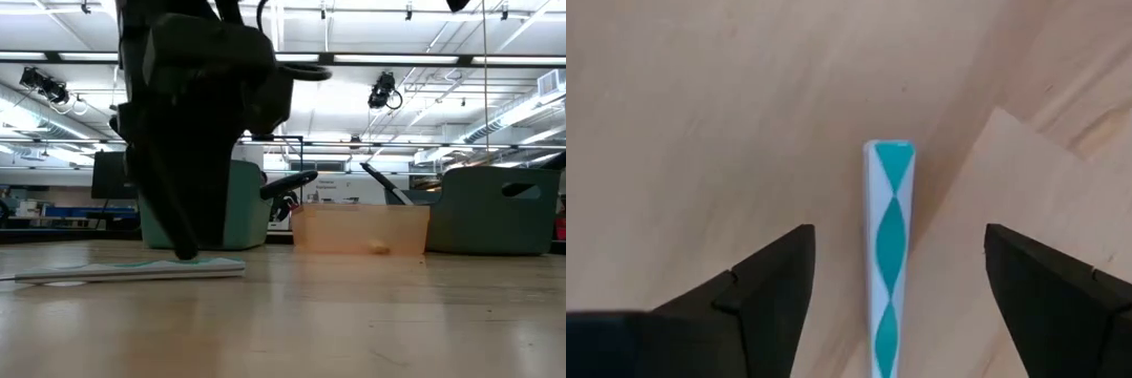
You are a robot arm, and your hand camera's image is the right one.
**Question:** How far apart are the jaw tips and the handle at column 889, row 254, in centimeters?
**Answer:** 0.8 cm

